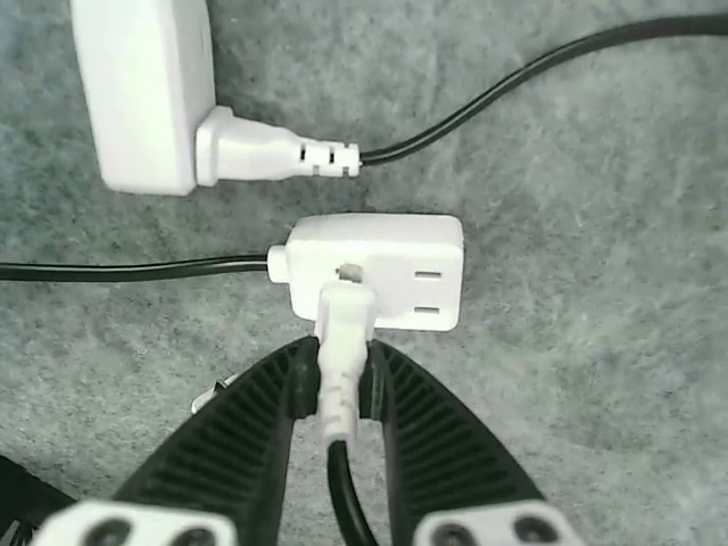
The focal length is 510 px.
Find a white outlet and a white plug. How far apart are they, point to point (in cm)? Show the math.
White outlet: pixel (393, 267), depth ≈ 13.9 cm
White plug: pixel (342, 330), depth ≈ 12.8 cm
Gap across the image ≈ 2.0 cm
Depth gap = 13.9 - 12.8 = 1.1 cm
Total distance = √(gap across the image² + depth gap²) = √(2.0² + 1.1²) = 2.3 cm
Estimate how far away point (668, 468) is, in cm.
20.0
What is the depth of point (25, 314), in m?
0.18
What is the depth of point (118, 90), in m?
0.11
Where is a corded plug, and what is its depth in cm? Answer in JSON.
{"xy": [256, 154], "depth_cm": 12.3}
